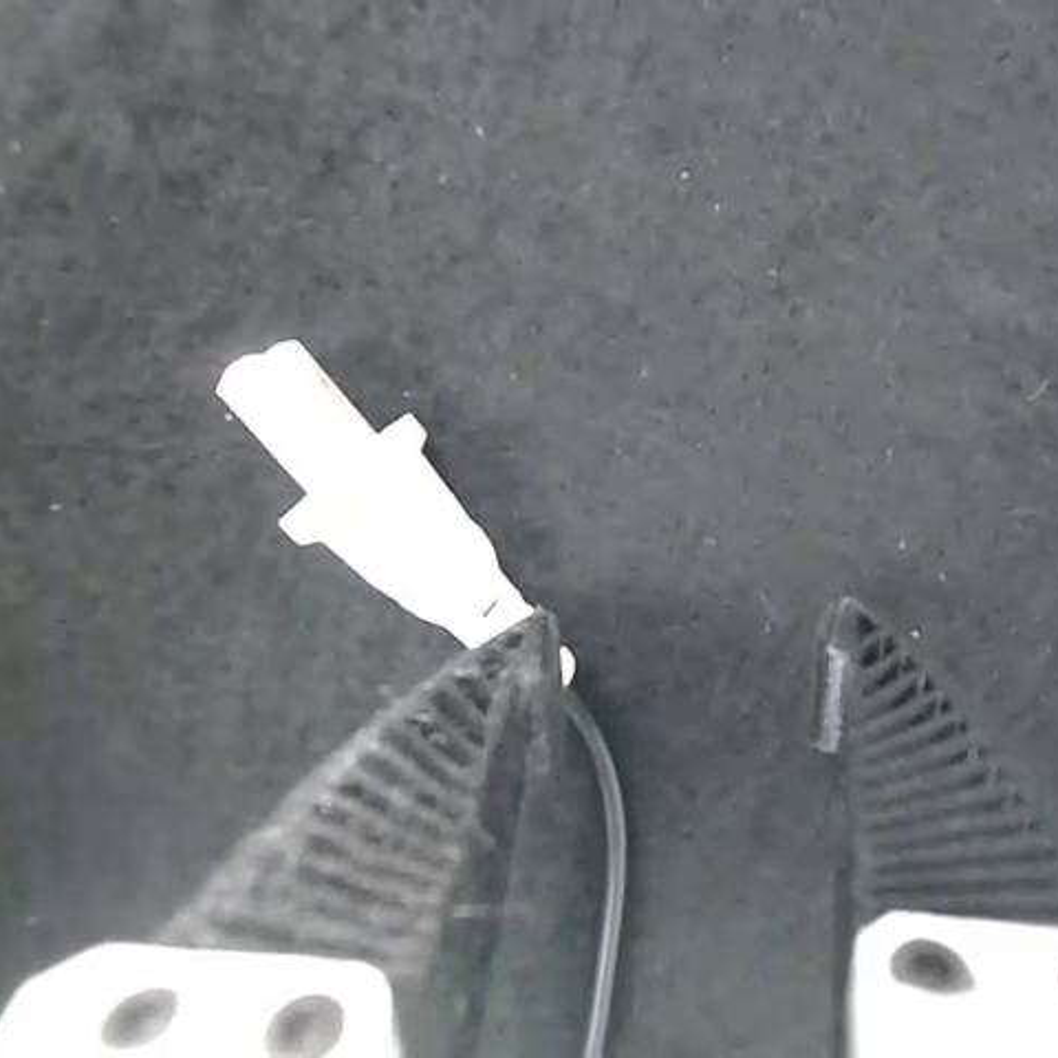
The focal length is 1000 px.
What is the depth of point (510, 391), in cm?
12.9
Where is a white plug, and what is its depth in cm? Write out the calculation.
Position in the image: (380, 505)
Edges: (274, 347), (442, 627)
Size in pixels = sqrt((442 - 274)^2 + (627 - 347)^2) = 327 px
Real size ≈ 4.0 cm
Distance from the camera = focal length * real size / size in pixels = 1000 * 4.0 / 327 = 12.2 cm
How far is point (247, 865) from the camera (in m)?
0.09
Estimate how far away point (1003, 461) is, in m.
0.14
